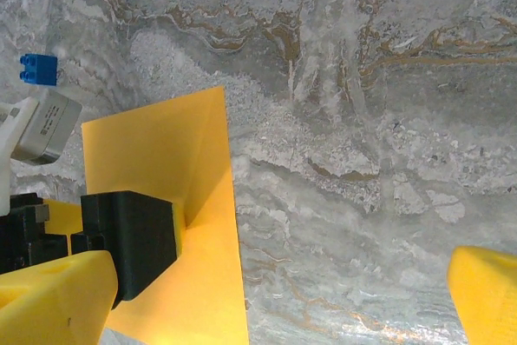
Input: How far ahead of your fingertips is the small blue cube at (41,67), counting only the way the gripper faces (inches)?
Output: 11.1 inches
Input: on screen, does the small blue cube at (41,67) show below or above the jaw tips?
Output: above
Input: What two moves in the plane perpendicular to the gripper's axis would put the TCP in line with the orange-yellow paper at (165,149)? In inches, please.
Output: 3.5 inches left / 1.9 inches down
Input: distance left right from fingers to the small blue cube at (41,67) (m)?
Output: 0.250 meters left
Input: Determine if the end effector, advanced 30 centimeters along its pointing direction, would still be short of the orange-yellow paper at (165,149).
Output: no
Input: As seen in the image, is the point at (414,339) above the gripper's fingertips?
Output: no
